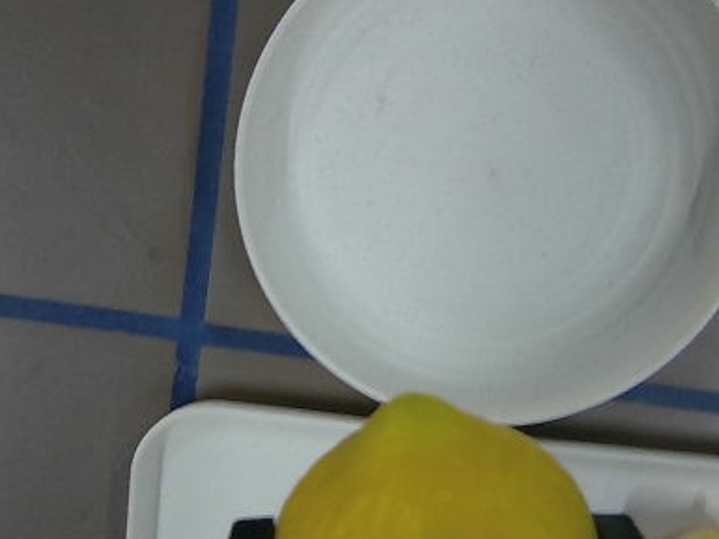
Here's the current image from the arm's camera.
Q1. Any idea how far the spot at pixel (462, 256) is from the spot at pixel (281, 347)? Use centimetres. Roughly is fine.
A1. 8 cm.

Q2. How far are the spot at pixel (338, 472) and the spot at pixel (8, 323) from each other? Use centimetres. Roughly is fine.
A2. 26 cm.

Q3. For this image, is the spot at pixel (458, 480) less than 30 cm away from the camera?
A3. Yep.

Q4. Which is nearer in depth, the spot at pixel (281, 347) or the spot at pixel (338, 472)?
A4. The spot at pixel (338, 472).

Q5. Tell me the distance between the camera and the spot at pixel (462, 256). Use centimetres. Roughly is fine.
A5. 35 cm.

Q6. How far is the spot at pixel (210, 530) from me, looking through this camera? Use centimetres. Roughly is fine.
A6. 38 cm.

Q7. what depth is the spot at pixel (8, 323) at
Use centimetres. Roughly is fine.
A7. 36 cm.

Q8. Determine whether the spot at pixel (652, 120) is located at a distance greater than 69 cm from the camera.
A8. Nope.

